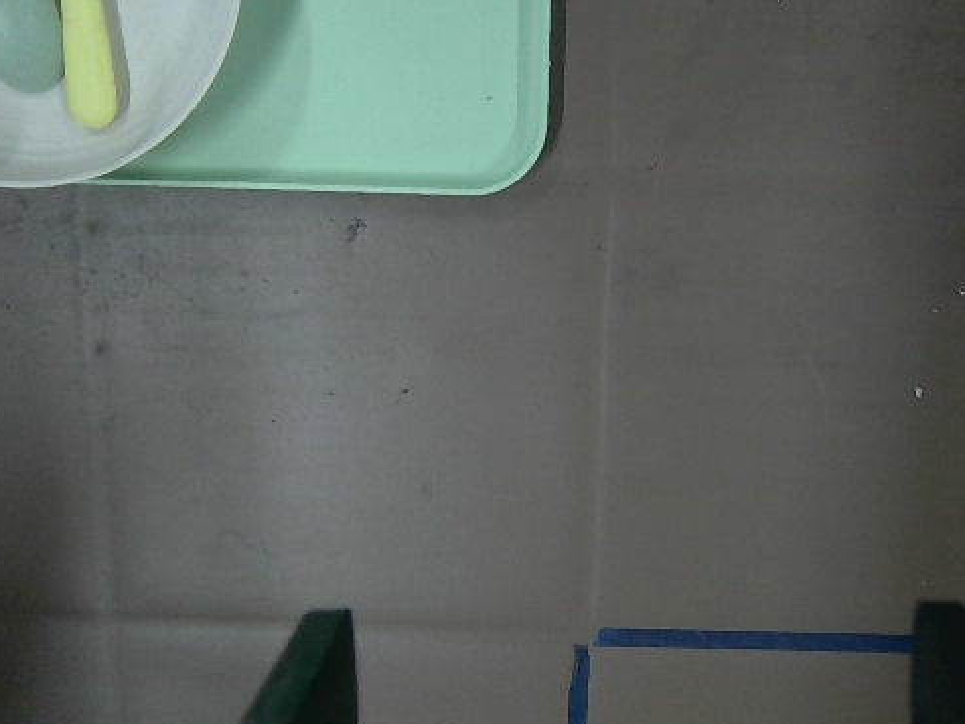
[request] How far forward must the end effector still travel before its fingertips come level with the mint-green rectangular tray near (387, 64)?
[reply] 11.0 inches
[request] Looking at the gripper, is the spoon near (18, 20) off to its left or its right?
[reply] Left
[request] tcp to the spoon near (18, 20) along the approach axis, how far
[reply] 10.9 inches
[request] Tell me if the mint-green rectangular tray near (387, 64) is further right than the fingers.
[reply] No
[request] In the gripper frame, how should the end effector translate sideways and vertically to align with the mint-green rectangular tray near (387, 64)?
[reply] 3.6 inches to the left, 5.3 inches up
